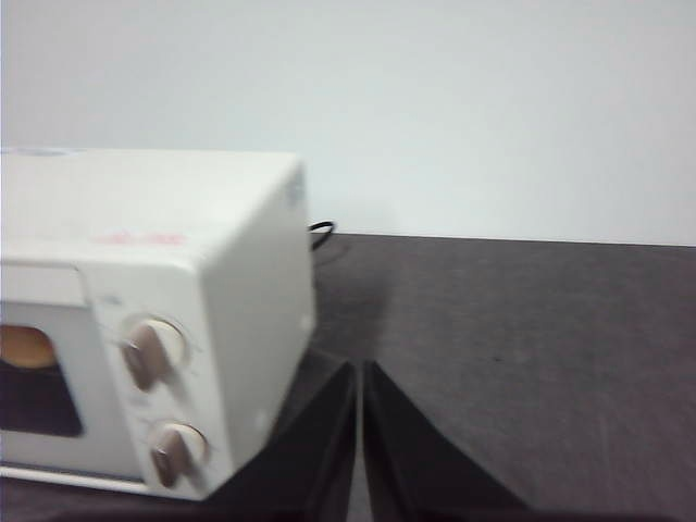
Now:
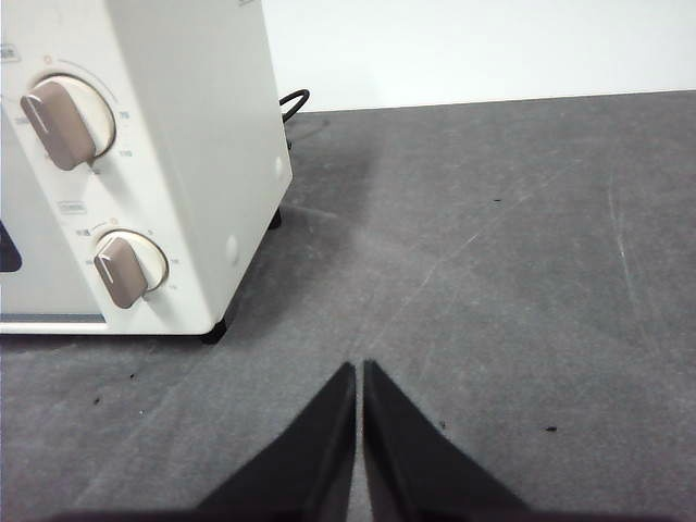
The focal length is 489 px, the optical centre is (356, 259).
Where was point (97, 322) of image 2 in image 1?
[138, 483]
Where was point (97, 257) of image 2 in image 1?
[154, 447]
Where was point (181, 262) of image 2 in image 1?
[220, 450]
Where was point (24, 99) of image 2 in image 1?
[127, 347]
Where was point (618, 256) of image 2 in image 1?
[600, 439]
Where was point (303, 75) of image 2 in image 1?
[330, 202]
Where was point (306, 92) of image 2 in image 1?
[333, 224]
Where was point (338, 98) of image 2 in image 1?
[359, 223]
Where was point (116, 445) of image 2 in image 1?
out of view
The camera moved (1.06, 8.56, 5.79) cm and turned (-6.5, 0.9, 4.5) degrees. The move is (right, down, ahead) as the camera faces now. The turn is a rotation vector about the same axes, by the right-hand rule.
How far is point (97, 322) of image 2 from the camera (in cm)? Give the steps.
In image 1: (138, 483)
Lens distortion: small
Without the rotation = (138, 483) rotated by (6.5, -0.9, -4.5) degrees = (154, 436)
Parallax in y = 436 - 322 = 114 px
Pixels from centre = 436 - 259 = 177 px
Depth = (focal length * move down - pixels from centre * move ahead) / parallax = (489 * 8.56 - 177 * 5.79) / 114 = (4185.84 - 1024.83) / 114 = 3161.01 / 114 = 27.7 cm
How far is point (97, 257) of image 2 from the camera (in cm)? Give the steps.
In image 1: (154, 447)
Lens distortion: small
Without the rotation = (154, 447) rotated by (6.5, -0.9, -4.5) degrees = (166, 402)
Parallax in y = 402 - 257 = 145 px
Pixels from centre = 402 - 259 = 143 px
Depth = (focal length * move down - pixels from centre * move ahead) / parallax = (489 * 8.56 - 143 * 5.79) / 145 = (4185.84 - 827.97) / 145 = 3357.87 / 145 = 23.2 cm
